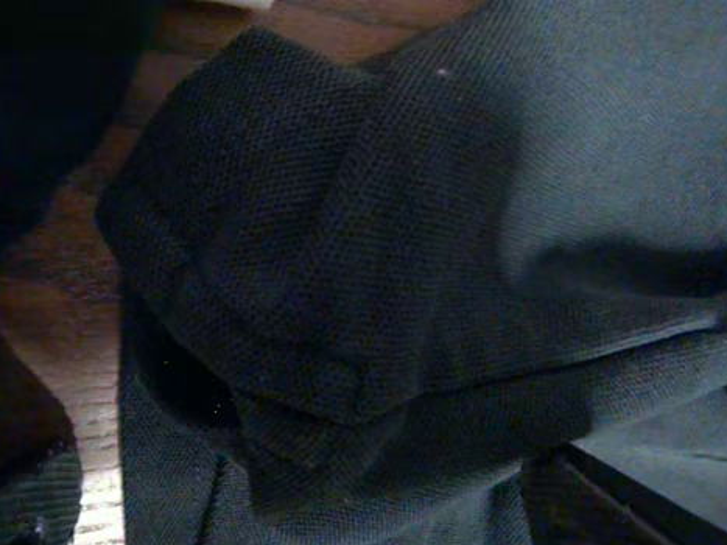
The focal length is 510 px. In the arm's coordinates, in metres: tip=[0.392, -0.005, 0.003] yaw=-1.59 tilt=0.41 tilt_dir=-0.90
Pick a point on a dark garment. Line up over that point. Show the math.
Dark garment: pixel (447, 242)
Going straight down, the gripper lands at: (285, 460)
Error right in the picture ≈ 0.014 m
Error up in the picture ≈ 0.043 m
Picture right, in the arm's axes = (cos(yaw), sin(yaw)) = (cos(-1.59), sin(-1.59)) = (-0.019, -1.000)
Picture up, in the arm's axes = (-sin(yaw), cos(yaw)) = (1.000, -0.019)
Move = error right · picture right + error up · picture up = 0.014 · (-0.019, -1.000) + 0.043 · (1.000, -0.019) = (0.043, -0.015) m
Target = tip + move = (0.392, -0.005) + (0.043, -0.015) = (0.435, -0.020) m
Length of the move = √(0.043² + (-0.015)²) = 0.046 m
Lined up already (within 0.02 m)? 0.046 ≥ 0.02, so no
